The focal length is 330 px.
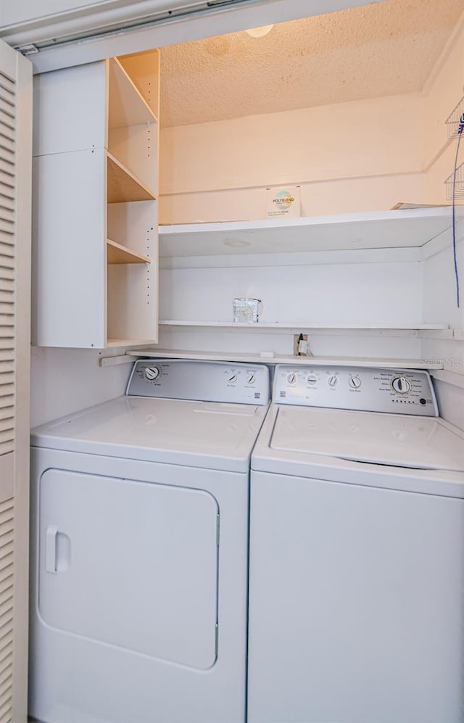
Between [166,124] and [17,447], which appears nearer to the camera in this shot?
[17,447]

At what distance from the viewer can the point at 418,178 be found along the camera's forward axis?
6.03ft

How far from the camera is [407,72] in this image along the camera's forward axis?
1679mm

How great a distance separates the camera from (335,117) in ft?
6.36

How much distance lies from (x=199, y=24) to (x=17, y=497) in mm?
1511

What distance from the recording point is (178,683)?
1069 mm

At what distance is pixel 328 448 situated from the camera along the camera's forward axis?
42.6 inches

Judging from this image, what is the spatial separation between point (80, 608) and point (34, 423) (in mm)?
686

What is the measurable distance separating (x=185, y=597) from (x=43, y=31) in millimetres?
1747

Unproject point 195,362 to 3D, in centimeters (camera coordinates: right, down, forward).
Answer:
(-21, 0, 193)

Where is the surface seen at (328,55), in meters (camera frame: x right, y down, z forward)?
(0.46, -1.47, 1.59)

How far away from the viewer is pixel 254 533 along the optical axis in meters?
1.00

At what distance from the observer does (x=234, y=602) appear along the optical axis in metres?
1.01

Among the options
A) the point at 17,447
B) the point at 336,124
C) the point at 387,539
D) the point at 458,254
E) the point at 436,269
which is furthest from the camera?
the point at 336,124

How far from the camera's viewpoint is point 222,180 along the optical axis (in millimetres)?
2121

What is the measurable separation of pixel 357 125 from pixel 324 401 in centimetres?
160

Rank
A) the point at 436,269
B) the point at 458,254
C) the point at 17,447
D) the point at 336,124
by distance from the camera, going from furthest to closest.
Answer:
1. the point at 336,124
2. the point at 436,269
3. the point at 458,254
4. the point at 17,447

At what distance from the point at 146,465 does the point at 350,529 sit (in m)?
0.65

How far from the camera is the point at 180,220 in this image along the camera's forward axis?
7.26ft

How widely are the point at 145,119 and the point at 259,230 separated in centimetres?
76

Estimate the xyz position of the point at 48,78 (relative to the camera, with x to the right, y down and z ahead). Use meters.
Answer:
(-0.64, -0.99, 1.16)

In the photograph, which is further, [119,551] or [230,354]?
[230,354]
